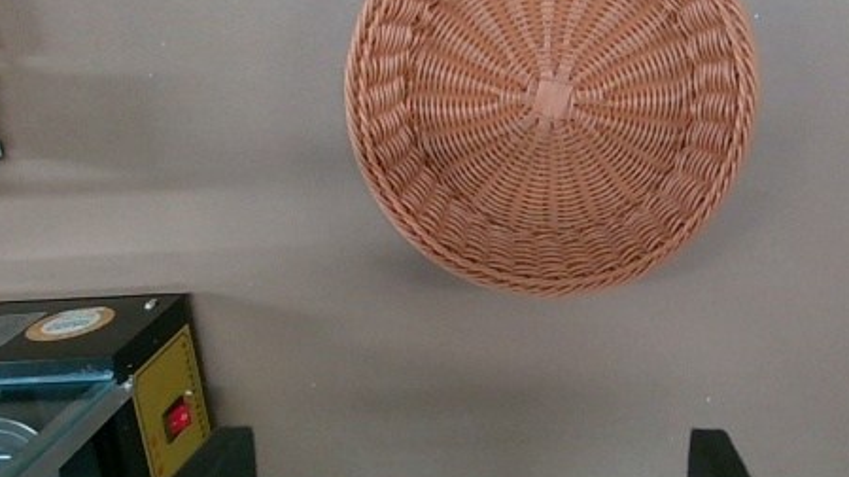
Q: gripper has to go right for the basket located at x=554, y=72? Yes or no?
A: Yes.
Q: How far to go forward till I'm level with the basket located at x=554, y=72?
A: Approximately 410 millimetres.
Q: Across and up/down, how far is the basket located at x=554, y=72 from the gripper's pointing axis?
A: 31 millimetres right and 85 millimetres up.
